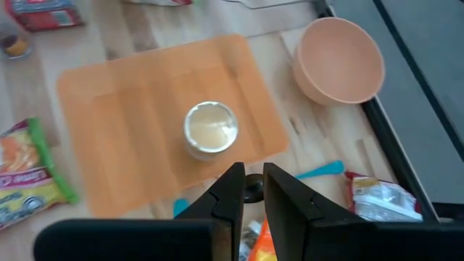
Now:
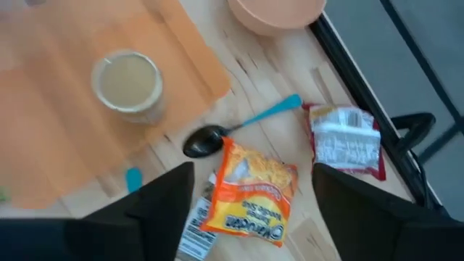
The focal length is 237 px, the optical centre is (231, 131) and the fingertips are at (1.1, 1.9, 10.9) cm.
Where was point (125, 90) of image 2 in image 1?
[206, 133]
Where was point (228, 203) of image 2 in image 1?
[267, 255]
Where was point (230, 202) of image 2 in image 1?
[269, 254]
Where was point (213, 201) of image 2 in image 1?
[254, 249]
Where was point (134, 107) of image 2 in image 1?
[211, 149]
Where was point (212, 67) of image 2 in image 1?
[273, 125]
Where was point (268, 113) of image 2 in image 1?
[312, 174]
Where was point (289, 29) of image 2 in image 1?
[343, 102]
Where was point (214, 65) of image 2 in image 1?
[276, 123]
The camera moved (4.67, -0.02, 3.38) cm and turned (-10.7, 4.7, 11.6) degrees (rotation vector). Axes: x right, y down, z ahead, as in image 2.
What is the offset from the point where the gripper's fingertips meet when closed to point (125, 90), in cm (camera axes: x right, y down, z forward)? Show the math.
Match in image 1: (206, 133)
Lens distortion: small
Without the rotation = (206, 133) rotated by (10.7, -4.7, -11.6) degrees = (182, 95)
Shift in x = 182 - 125 = 57 px
Pixels from centre = 182 - 231 = -49 px
Depth = (focal length * move right - pixels from centre * move ahead) / shift = (237 * 4.67 - (-49) * 3.38) / 57 = (1106.79 - (-165.62)) / 57 = 1272.41 / 57 = 22.3 cm
Right of the camera ≈ -10.1 cm
Down from the camera ≈ -3.8 cm
From the fingertips = (right, down, depth) - fingertips = (-10.1, -3.8, 22.3) - (1.1, 1.9, 10.9) = (-11.2, -5.7, 11.4) cm
Between the fingers? no
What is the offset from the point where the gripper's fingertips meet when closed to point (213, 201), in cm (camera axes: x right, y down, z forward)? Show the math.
Match in image 1: (254, 249)
Lens distortion: small
Without the rotation = (254, 249) rotated by (10.7, -4.7, -11.6) degrees = (251, 193)
Shift in x = 251 - 213 = 38 px
Pixels from centre = 251 - 231 = 20 px
Depth = (focal length * move right - pixels from centre * move ahead) / shift = (237 * 4.67 - 20 * 3.38) / 38 = (1106.79 - 67.6) / 38 = 1039.19 / 38 = 27.3 cm
Right of the camera = (x - centre x) * depth / focal length = (213 - 231) * 27.3 / 237 = -2.1 cm
Down from the camera = (y - centre y) * depth / focal length = (201 - 131) * 27.3 / 237 = 8.1 cm
From the fingertips = (right, down, depth) - fingertips = (-2.1, 8.1, 27.3) - (1.1, 1.9, 10.9) = (-3.2, 6.2, 16.4) cm
Between the fingers? no
